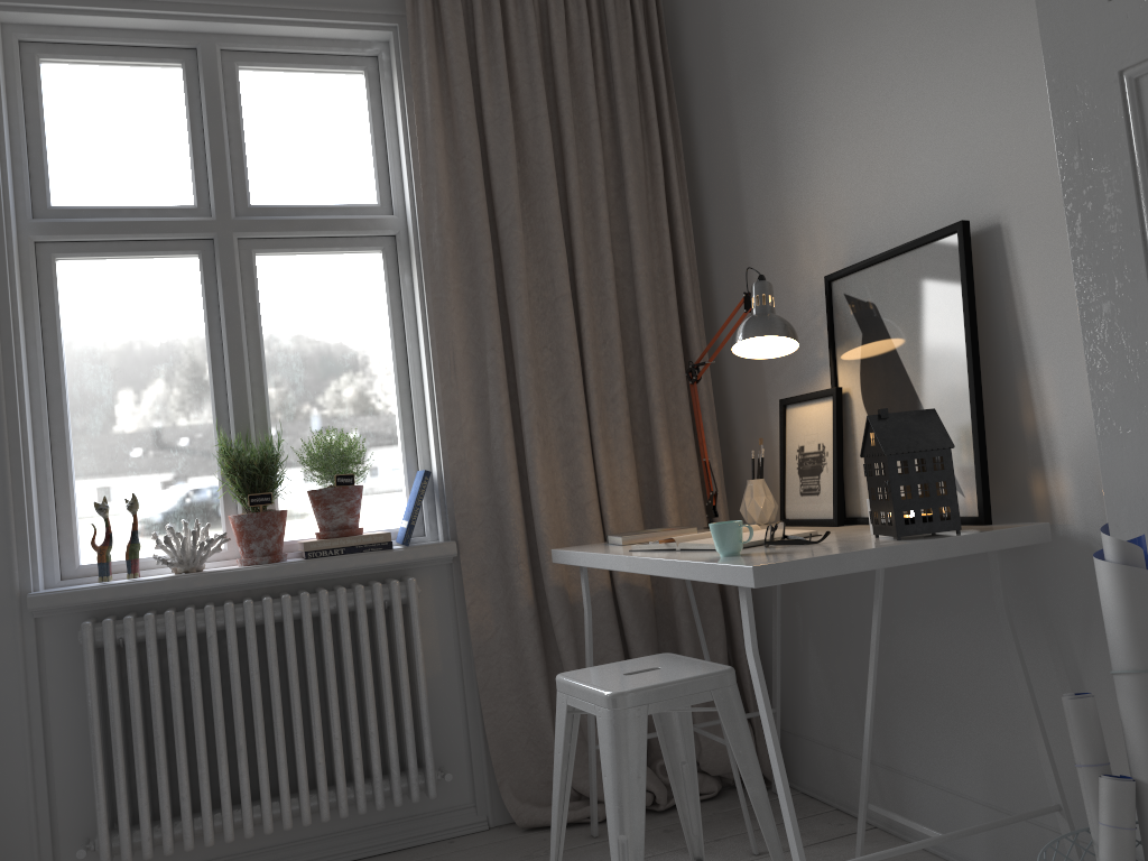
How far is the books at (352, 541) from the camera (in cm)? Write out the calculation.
Edges: (301, 545), (391, 537)
True span ≈ 25.3 cm
Span in pixels = √((391 - 301)² + (545 - 537)²) = 90 px
Focal length ≈ 990 px
Depth = focal length · true span / span in pixels = 990 · 25.3 / 90 = 278.3 cm
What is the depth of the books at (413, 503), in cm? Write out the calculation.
Edges: (425, 470), (402, 545)
True span ≈ 22.6 cm
Span in pixels = √((425 - 402)² + (545 - 470)²) = 78 px
Depth = focal length · true span / span in pixels = 990 · 22.6 / 78 = 286.8 cm
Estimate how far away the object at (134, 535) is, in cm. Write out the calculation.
Edges: (133, 494), (132, 578)
True span ≈ 22.2 cm
Span in pixels = √((133 - 132)² + (578 - 494)²) = 84 px
Depth = focal length · true span / span in pixels = 990 · 22.2 / 84 = 261.6 cm
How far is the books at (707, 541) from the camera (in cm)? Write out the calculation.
Edges: (634, 545), (821, 537)
True span ≈ 41.8 cm
Span in pixels = √((821 - 634)² + (545 - 537)²) = 187 px
Depth = focal length · true span / span in pixels = 990 · 41.8 / 187 = 221.3 cm
